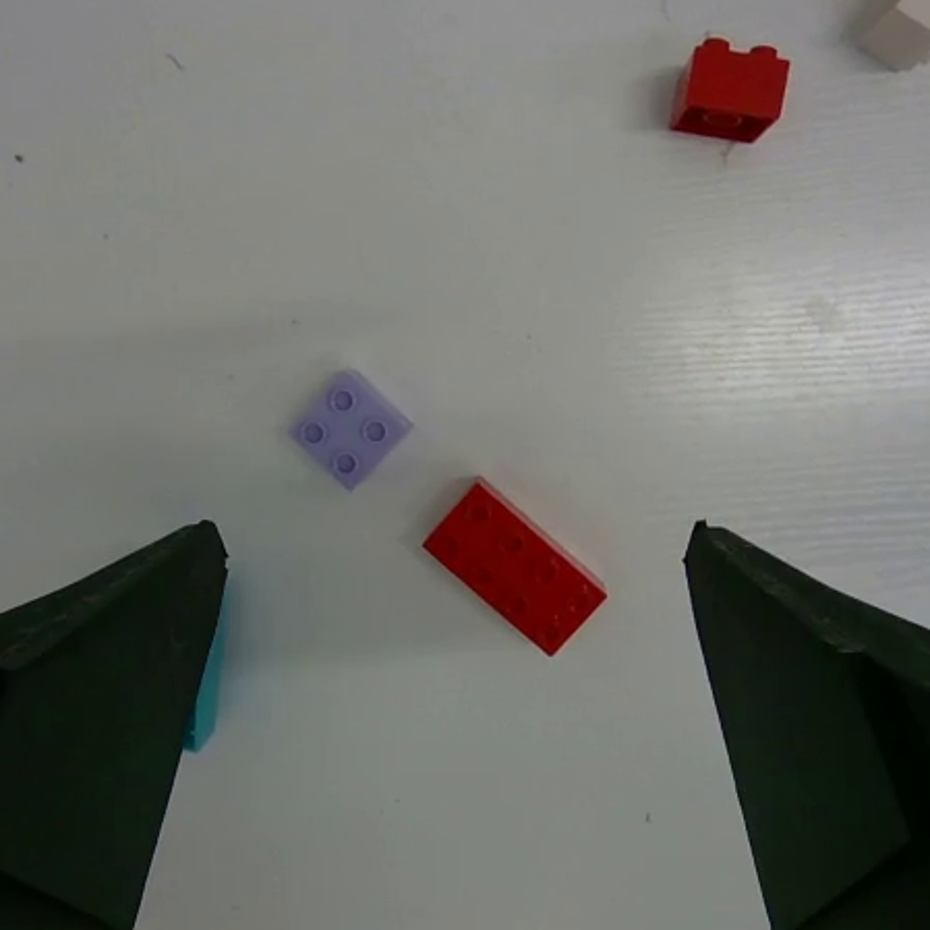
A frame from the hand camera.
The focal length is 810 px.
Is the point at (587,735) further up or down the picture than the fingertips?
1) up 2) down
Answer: 2)
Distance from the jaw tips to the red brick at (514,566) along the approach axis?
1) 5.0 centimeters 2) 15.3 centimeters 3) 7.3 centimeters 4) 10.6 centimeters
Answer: 3)
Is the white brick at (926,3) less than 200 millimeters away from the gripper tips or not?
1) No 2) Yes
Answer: 1)
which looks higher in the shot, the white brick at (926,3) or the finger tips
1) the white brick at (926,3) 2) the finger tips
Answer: 1)
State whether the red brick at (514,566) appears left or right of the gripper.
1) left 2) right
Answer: 2)
